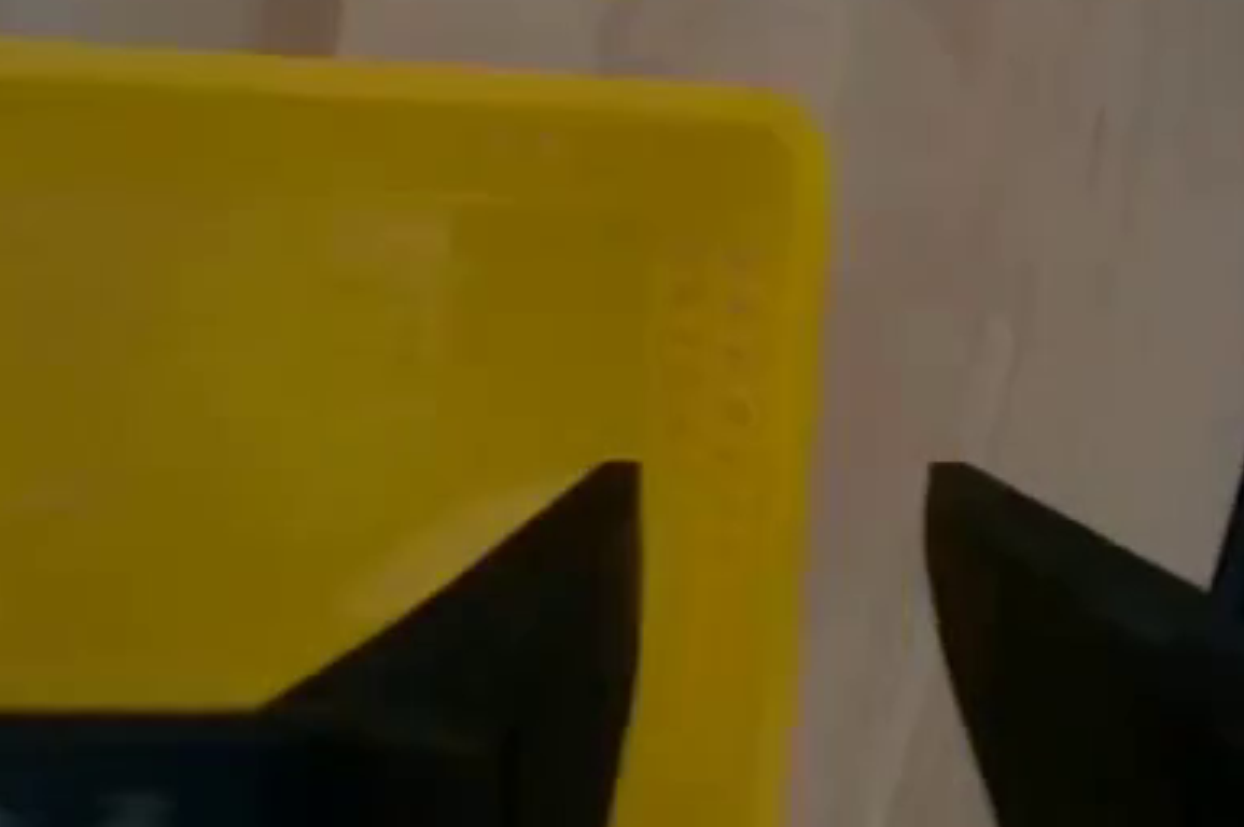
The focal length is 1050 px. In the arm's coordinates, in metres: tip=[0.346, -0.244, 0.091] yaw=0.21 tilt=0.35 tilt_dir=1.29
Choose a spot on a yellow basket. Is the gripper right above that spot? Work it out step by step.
Yellow basket: at (159, 331)
Spot straight below the gripper: (666, 410)
Offset right in the image ≈ -0.088 m
Offset up in the image ≈ 0.018 m
Image right, in the arm's axes = (cos(yaw), sin(yaw)) = (cos(0.21), sin(0.21)) = (0.978, 0.208)
Image up, in the arm's axes = (-sin(yaw), cos(yaw)) = (-0.208, 0.978)
Move = offset right × image right + offset up × image up = -0.088 × (0.978, 0.208) + 0.018 × (-0.208, 0.978) = (-0.090, -0.001) m
New position = tip + move = (0.346, -0.244) + (-0.090, -0.001) = (0.256, -0.245) m
Distance to move = √((-0.090)² + (-0.001)²) = 0.090 m
Lined up (within 0.02 m)? 0.090 ≥ 0.02, so no
